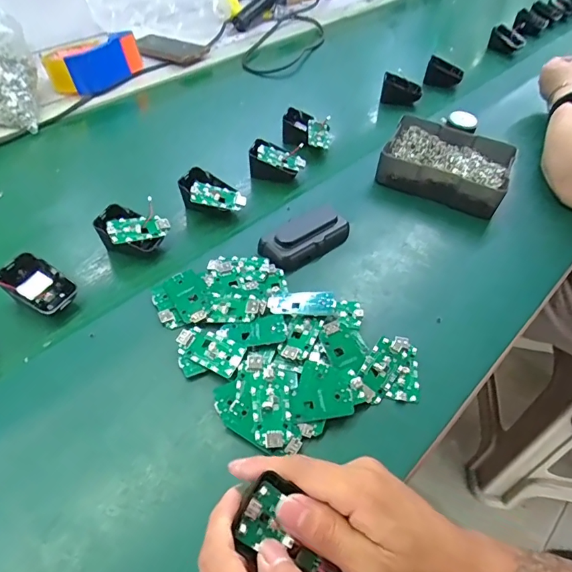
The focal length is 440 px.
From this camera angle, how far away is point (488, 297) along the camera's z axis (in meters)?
0.565

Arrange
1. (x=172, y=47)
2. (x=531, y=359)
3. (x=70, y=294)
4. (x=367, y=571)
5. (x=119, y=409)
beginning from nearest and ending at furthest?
(x=367, y=571)
(x=119, y=409)
(x=70, y=294)
(x=172, y=47)
(x=531, y=359)

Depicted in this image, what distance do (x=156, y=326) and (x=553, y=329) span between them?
2.086 ft

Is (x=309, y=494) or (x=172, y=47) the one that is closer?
(x=309, y=494)

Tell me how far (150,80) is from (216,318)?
24.18 inches

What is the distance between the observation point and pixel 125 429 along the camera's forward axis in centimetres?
35.5

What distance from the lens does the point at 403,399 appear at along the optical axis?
38.4cm

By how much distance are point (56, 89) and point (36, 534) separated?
2.311ft

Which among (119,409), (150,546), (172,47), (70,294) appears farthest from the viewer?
(172,47)

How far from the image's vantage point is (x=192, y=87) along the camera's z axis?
0.845 metres

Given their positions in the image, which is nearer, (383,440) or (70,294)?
(383,440)

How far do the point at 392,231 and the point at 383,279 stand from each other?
87 mm

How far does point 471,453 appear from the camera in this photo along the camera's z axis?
1.097 metres

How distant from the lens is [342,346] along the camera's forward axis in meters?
0.401

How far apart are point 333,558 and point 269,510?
0.041 metres

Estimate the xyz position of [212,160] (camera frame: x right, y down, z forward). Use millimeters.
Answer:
(-153, -259, 904)

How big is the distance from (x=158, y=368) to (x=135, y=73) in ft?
2.055

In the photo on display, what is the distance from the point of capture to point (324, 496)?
24.4 cm

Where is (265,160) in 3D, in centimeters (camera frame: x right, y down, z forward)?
(-2.6, -16.3, 57.1)

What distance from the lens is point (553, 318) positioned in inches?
27.76

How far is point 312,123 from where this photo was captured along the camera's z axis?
645mm

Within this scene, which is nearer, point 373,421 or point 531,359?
point 373,421

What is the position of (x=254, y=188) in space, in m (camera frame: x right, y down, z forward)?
(-0.043, -0.133, 0.593)
